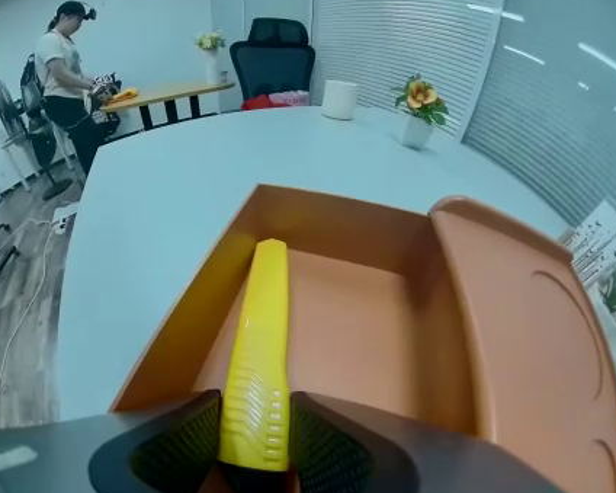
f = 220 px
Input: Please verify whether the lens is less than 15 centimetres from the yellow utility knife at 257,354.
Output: Yes
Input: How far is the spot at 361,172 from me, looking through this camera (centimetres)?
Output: 32.1
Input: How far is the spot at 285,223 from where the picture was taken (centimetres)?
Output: 16.4
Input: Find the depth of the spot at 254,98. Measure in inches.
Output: 47.2
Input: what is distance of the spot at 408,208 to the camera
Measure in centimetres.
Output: 26.8
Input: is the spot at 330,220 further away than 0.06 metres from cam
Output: Yes
